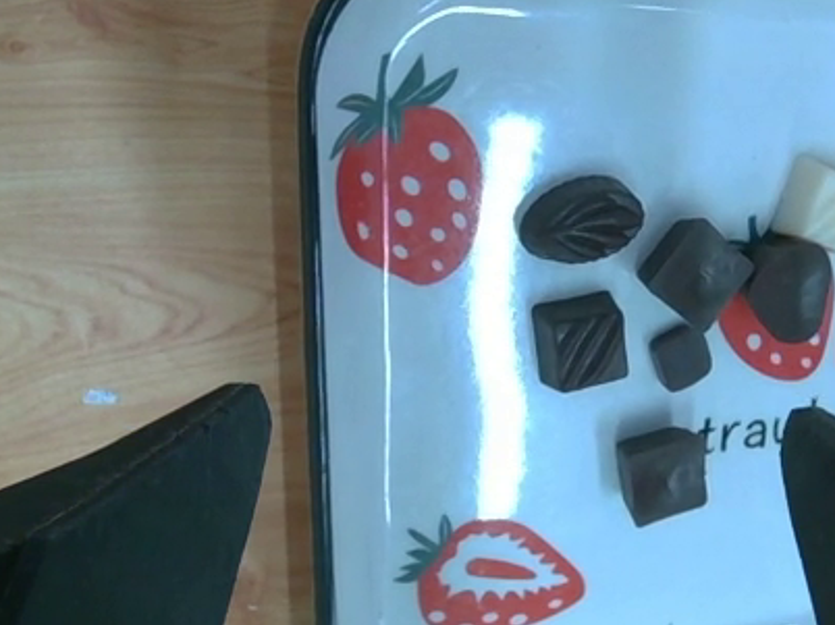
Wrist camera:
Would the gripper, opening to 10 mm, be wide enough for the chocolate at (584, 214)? no
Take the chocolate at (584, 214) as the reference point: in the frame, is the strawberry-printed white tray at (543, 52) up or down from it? up
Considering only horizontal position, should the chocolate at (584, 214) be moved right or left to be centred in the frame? left
